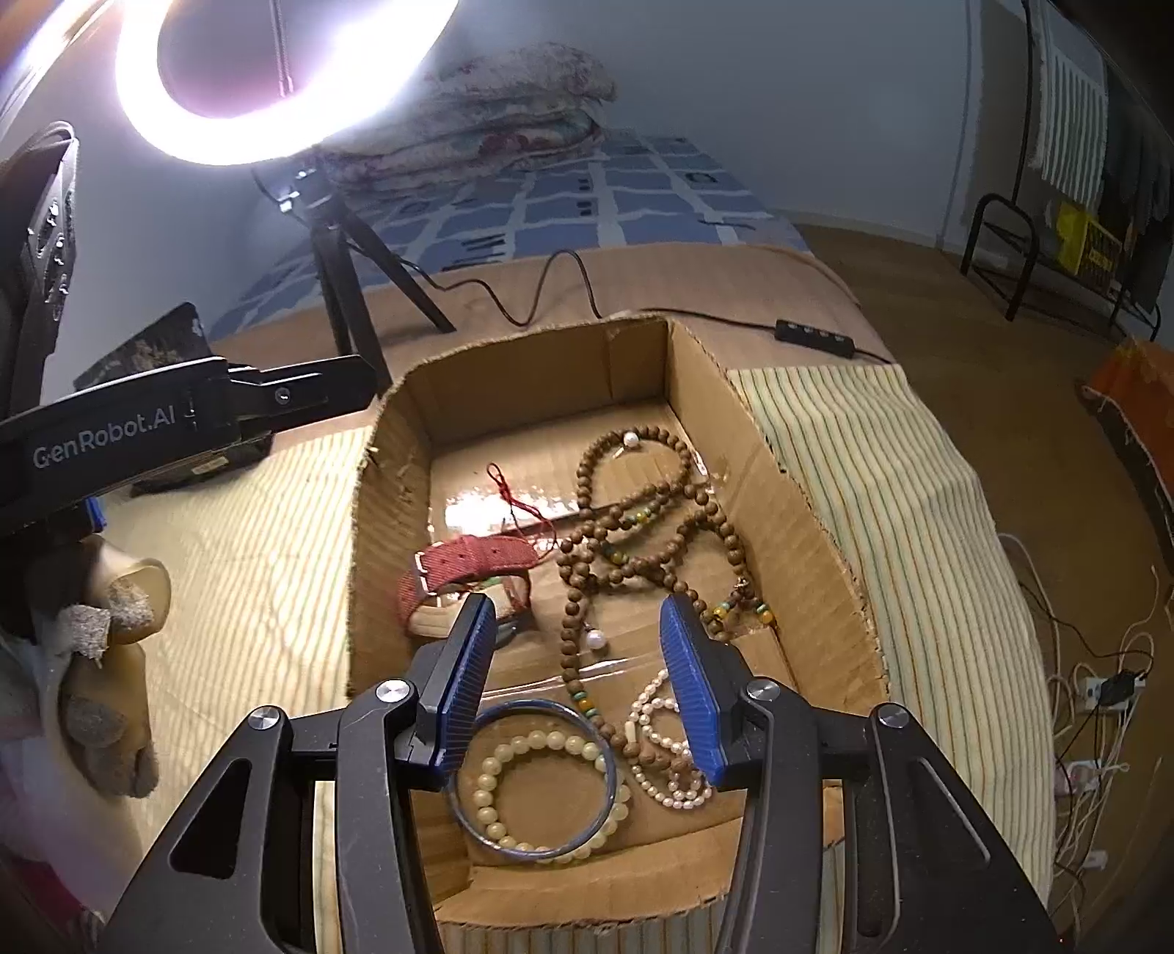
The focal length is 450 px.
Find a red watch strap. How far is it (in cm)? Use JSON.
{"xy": [462, 558], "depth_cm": 16.5}
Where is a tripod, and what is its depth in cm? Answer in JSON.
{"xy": [336, 227], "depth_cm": 25.0}
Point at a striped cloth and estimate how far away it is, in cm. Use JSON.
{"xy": [882, 475], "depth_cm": 22.6}
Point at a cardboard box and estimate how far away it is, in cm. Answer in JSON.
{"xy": [523, 405], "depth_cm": 27.1}
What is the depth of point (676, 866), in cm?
11.8
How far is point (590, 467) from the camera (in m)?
0.246
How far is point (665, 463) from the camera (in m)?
0.247
